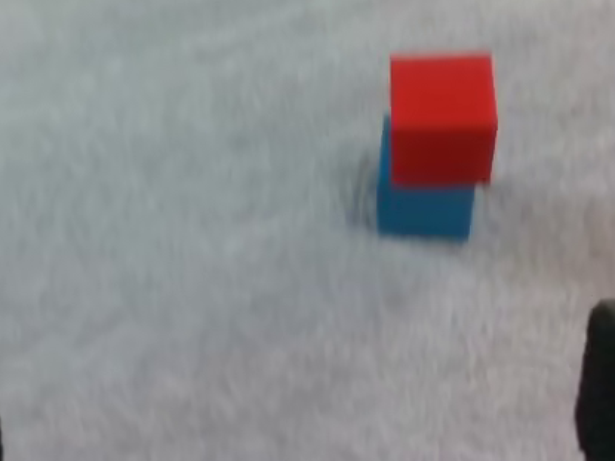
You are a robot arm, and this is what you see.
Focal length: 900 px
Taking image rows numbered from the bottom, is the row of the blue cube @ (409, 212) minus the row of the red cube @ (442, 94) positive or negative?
negative
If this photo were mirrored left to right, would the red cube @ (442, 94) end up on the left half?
yes
